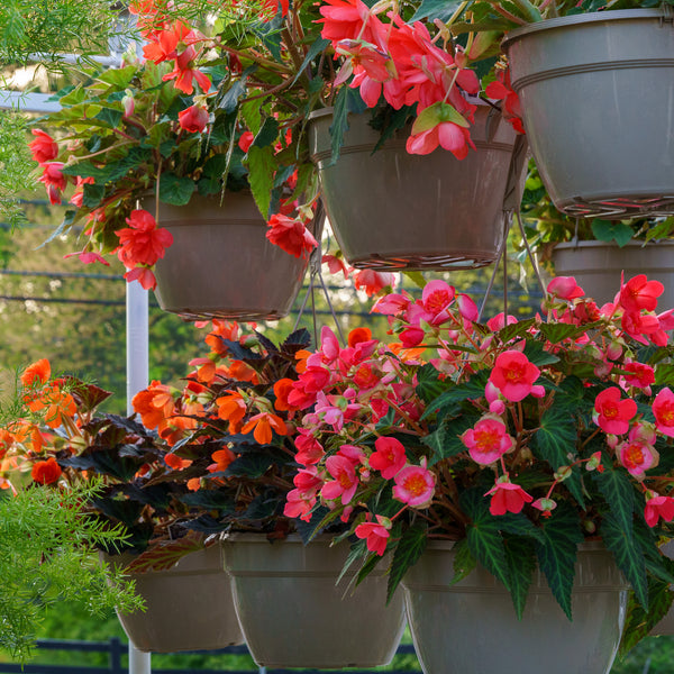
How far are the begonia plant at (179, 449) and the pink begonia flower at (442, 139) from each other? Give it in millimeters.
About 789 millimeters.

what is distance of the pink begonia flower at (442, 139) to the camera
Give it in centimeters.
Somewhere near 167.9 centimeters.

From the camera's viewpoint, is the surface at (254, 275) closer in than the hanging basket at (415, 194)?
no

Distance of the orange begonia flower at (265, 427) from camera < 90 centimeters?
no

